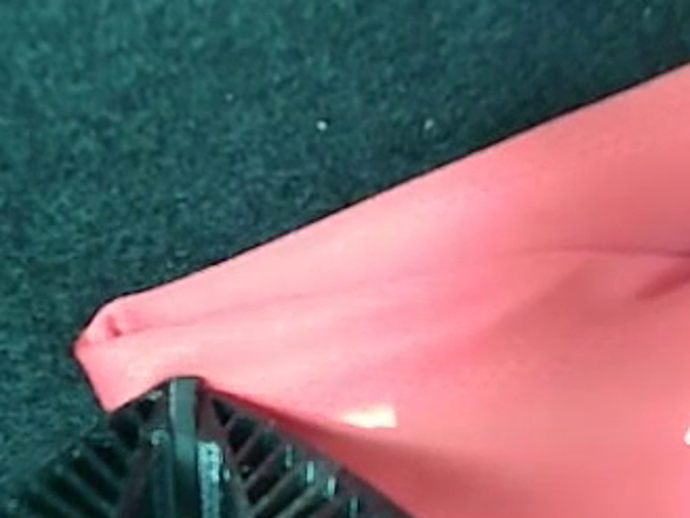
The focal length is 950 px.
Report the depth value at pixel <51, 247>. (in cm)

Depth: 11.1cm.

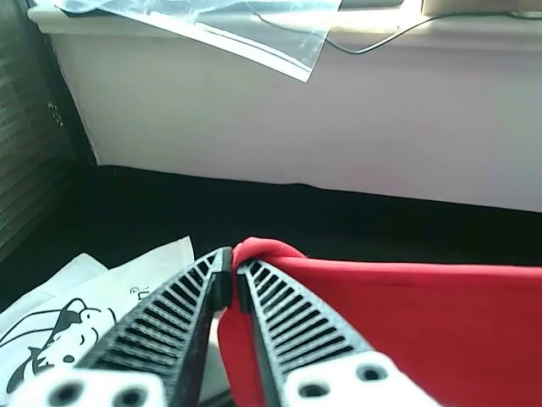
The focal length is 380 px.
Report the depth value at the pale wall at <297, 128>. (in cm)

Depth: 59.7cm.

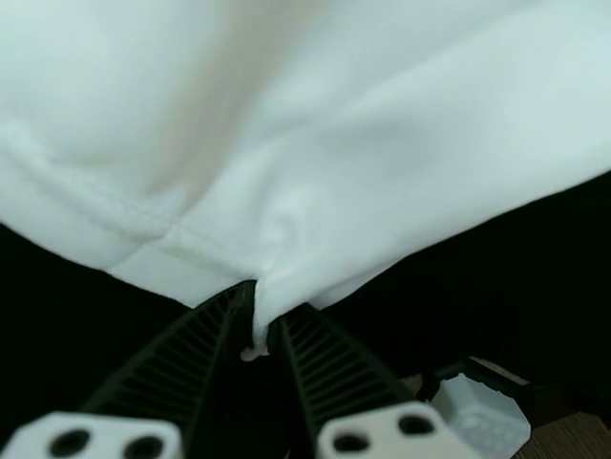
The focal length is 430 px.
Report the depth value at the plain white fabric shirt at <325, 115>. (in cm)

Depth: 13.6cm.

